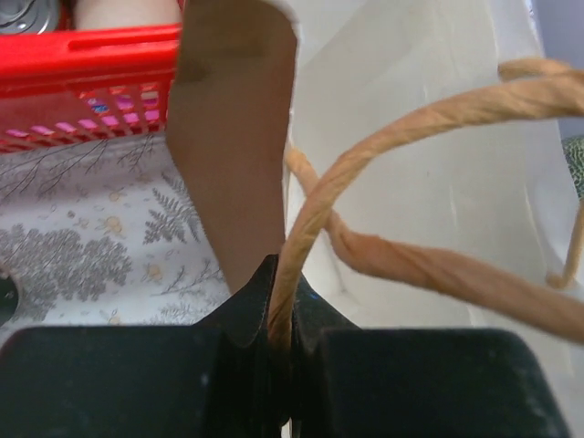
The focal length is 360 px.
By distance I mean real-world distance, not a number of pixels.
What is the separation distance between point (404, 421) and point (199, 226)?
0.343 meters

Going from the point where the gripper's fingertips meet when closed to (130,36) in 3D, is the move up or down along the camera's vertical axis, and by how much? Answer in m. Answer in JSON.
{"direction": "up", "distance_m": 0.079}

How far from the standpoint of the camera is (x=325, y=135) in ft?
1.262

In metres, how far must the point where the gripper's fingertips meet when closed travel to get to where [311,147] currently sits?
0.255

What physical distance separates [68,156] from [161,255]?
0.124 meters

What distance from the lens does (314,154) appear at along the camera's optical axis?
1.257 feet

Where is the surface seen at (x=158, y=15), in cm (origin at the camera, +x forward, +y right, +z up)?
(24.6, -8.8, 14.4)

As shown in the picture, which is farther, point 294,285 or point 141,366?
point 294,285

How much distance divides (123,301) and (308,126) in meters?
0.258

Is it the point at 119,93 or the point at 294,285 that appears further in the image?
the point at 119,93

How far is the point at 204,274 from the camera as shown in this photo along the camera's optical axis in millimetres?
361

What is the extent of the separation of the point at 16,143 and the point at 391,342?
330 millimetres

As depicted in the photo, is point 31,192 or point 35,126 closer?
point 35,126

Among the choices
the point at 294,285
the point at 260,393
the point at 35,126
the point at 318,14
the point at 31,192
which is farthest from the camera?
the point at 318,14

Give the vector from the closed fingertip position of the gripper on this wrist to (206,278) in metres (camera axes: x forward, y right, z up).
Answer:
(0.212, -0.077, -0.039)

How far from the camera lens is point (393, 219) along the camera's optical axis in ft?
1.214

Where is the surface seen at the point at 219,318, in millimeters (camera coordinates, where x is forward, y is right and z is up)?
(83, -15, -22)

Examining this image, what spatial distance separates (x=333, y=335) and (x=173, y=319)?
351 mm

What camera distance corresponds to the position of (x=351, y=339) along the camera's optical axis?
0.033m

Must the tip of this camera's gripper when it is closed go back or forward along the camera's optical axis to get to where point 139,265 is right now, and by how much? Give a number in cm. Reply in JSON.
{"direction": "forward", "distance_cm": 19.6}

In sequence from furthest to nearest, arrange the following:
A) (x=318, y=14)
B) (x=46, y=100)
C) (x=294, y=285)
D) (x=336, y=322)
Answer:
(x=318, y=14), (x=46, y=100), (x=294, y=285), (x=336, y=322)

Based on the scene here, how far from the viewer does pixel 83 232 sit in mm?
333

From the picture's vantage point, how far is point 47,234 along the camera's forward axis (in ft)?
1.070

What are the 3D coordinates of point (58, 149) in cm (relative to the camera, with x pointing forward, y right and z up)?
(32.7, -20.9, 6.7)

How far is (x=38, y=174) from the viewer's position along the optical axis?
0.323 m

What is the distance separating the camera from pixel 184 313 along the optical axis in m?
0.357
